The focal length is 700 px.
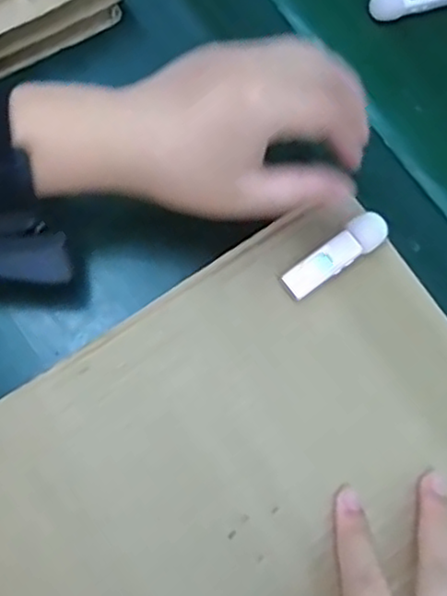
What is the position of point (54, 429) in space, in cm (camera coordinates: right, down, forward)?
(-8.6, 6.5, 36.3)

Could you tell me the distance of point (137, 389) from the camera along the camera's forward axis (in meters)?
0.373

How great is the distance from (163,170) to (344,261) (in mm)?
118

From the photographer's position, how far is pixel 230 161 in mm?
319

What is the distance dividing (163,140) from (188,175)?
2.1cm

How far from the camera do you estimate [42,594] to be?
35.0cm

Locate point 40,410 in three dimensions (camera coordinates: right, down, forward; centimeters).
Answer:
(-9.4, 5.5, 36.3)

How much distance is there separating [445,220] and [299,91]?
17.7 cm

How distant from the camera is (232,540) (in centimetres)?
36.2

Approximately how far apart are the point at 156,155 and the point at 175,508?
0.175 metres

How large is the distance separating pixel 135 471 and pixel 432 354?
0.550ft

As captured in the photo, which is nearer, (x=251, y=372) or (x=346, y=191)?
(x=346, y=191)

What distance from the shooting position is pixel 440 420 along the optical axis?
1.253 ft

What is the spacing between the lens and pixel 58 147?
0.315 m

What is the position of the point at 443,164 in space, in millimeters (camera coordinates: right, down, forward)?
(142, -88, 453)

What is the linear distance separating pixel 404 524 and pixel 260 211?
171 mm

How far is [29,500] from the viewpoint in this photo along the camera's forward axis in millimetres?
357

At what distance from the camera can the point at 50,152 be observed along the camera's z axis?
1.033 feet

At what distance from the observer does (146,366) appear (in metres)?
0.375
